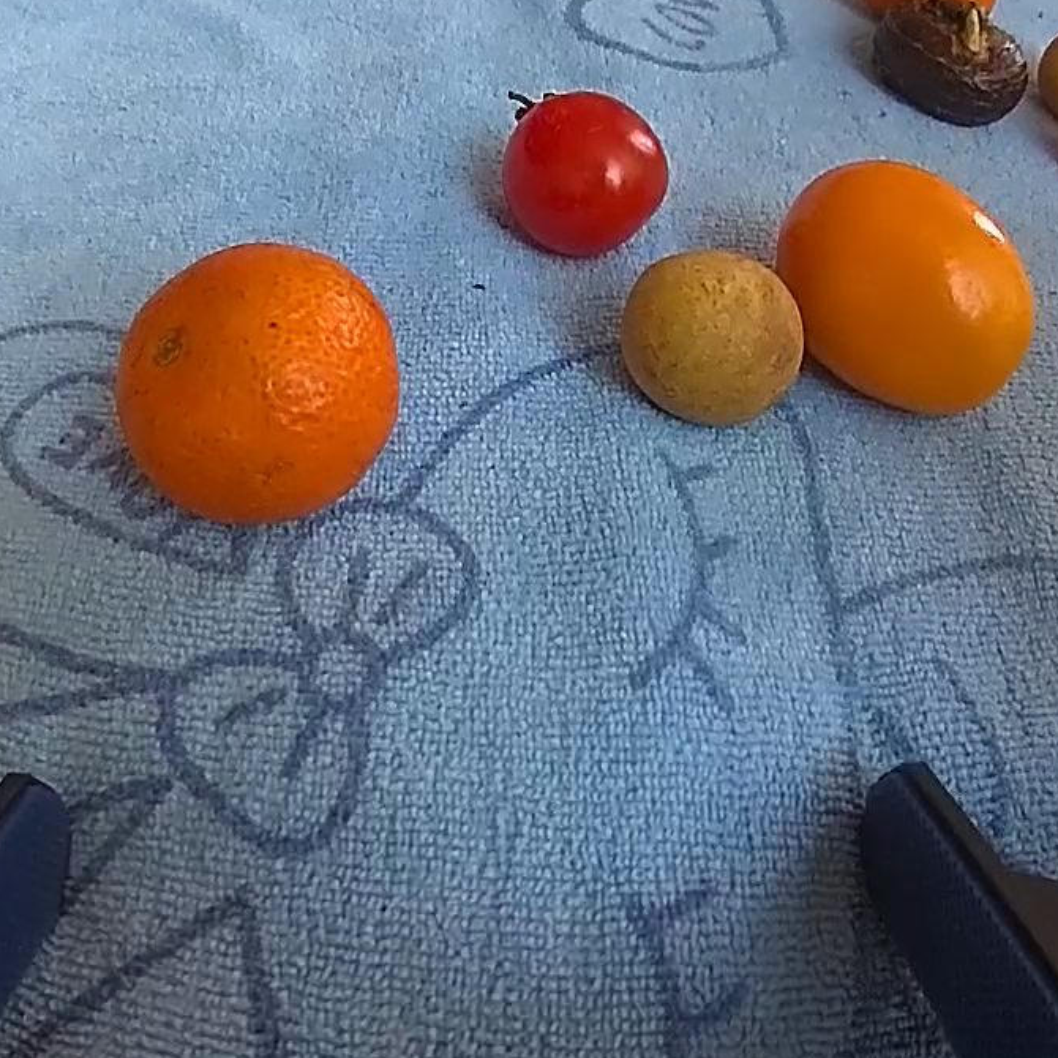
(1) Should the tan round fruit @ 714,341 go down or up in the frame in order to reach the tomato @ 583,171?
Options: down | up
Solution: up
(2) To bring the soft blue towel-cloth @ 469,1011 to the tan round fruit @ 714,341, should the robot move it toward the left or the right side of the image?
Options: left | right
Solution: right
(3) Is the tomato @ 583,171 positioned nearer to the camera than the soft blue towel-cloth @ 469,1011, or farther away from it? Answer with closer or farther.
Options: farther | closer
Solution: farther
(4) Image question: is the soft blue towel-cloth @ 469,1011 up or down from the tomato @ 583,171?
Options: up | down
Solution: down
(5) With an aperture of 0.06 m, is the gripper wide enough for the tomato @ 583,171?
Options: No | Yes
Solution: Yes
